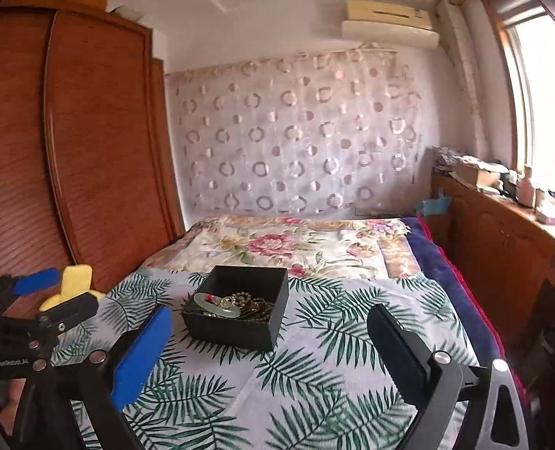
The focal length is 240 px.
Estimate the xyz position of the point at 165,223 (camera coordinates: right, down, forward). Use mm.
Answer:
(-701, -15, 1389)

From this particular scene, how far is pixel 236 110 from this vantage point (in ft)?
6.559

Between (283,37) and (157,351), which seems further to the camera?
(283,37)

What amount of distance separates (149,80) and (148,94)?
9.7 cm

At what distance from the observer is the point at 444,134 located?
1.718 m

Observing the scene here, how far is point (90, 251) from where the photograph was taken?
0.801m

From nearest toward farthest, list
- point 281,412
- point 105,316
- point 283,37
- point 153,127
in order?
point 281,412 → point 105,316 → point 153,127 → point 283,37

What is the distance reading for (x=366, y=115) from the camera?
5.972ft

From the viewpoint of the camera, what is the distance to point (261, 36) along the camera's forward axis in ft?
5.648

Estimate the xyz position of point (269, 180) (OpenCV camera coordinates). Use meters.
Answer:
(-0.074, -0.414, 2.192)

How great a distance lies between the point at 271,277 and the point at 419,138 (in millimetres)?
2091

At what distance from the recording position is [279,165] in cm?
212.5

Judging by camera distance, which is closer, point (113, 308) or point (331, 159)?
point (113, 308)

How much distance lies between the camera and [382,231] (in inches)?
50.45

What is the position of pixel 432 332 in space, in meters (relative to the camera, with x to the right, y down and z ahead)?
(0.229, 0.152, 0.270)

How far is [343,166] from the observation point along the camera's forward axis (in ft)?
6.669

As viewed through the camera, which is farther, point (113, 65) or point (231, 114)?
point (231, 114)

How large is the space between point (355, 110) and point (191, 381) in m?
2.131

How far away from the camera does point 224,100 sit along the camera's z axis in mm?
1979

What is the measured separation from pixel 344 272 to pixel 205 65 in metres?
2.222

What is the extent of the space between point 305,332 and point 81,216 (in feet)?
3.241

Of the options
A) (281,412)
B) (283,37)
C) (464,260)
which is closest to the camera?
(281,412)

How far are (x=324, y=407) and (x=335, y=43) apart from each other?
237.2cm
